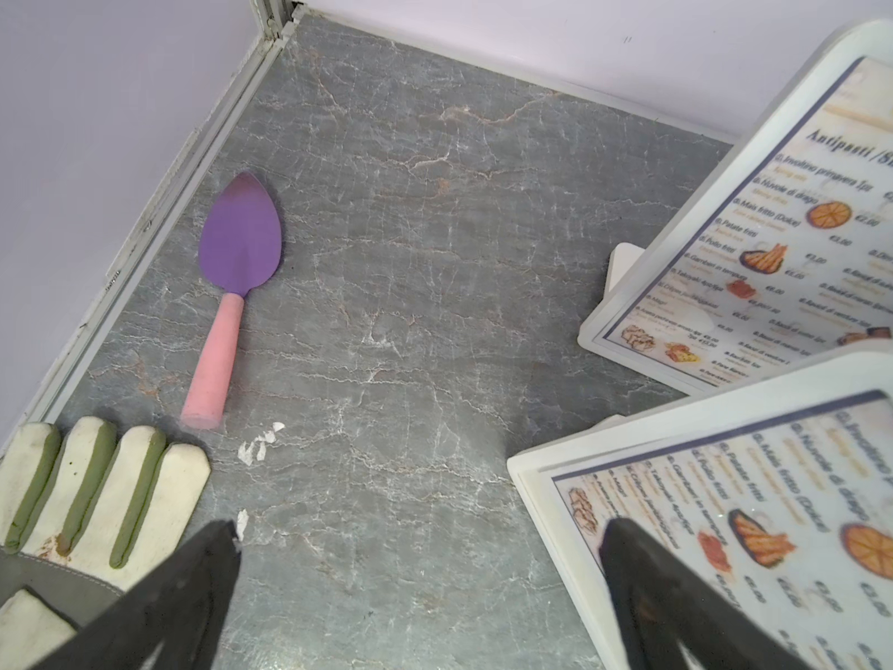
The pink handle at (215,363) is positioned to the gripper's left.
The Euclidean distance from the gripper fingertips to the work glove at (91,499) is 29 cm.
The pink handle at (215,363) lies ahead of the gripper tips, along the gripper axis, by 18 cm.
